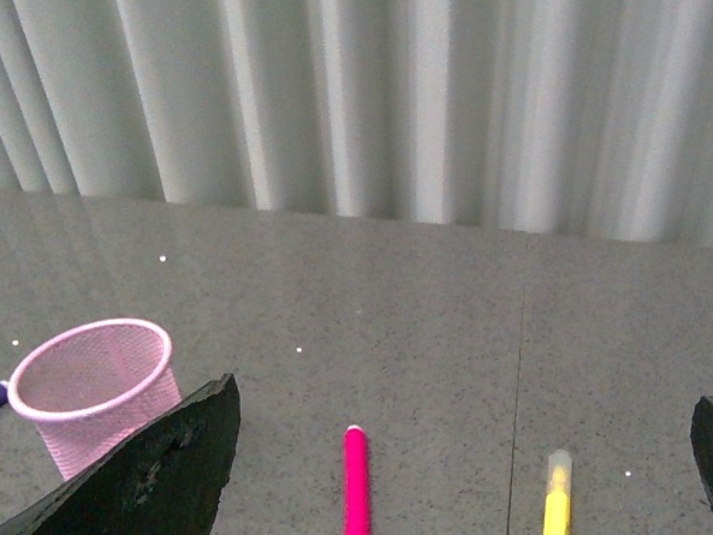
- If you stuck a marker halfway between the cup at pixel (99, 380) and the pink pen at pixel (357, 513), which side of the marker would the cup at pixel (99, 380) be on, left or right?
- left
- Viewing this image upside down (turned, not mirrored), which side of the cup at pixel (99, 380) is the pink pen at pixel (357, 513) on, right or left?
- left
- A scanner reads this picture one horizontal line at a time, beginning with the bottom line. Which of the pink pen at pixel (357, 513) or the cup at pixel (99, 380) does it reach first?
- the pink pen
